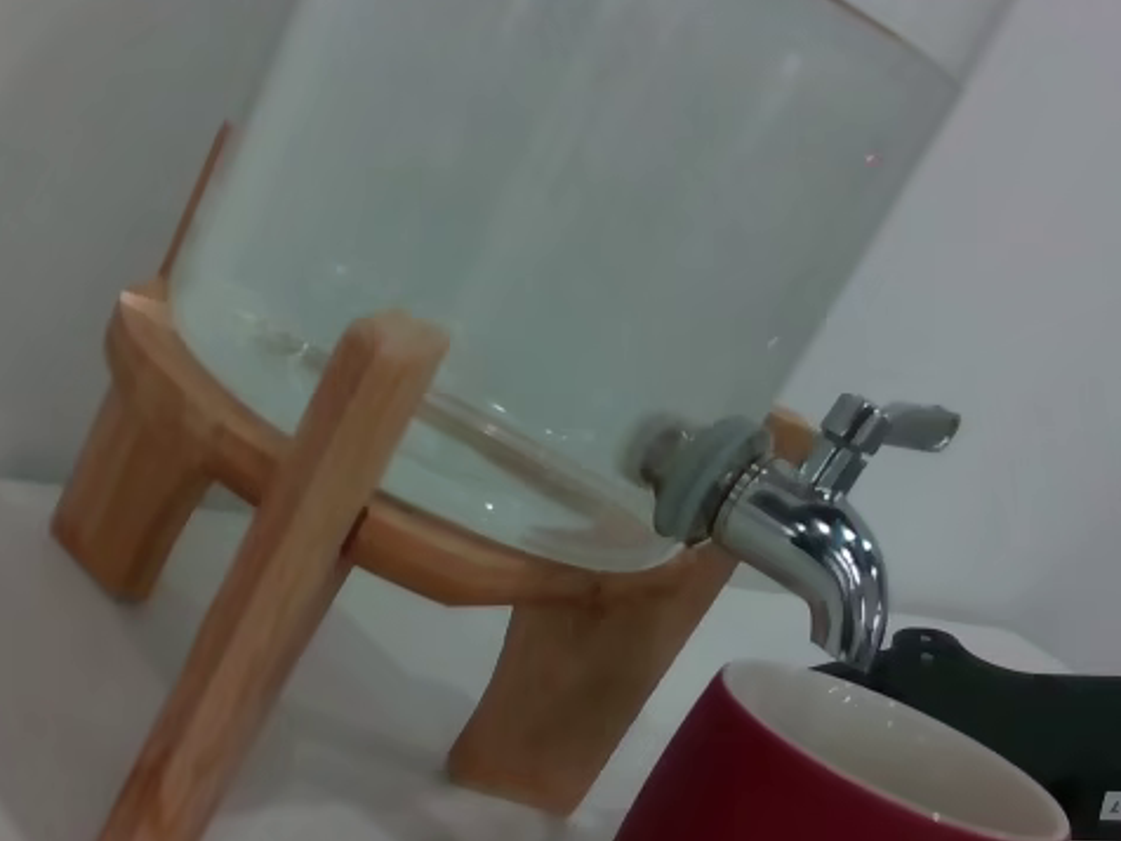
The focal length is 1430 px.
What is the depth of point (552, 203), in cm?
28.7
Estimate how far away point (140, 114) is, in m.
0.413
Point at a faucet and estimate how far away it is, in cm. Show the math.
Pixel: (785, 519)
Opposite edges: (638, 445), (867, 525)
Size in the image = √((867 - 638)² + (525 - 445)²) = 243 px
Real size ≈ 5.0 cm
Distance from the camera = focal length × real size / size in the image = 1430 × 5.0 / 243 = 29.4 cm
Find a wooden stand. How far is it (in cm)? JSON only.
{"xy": [592, 641], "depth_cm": 37.6}
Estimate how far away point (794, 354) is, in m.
0.318
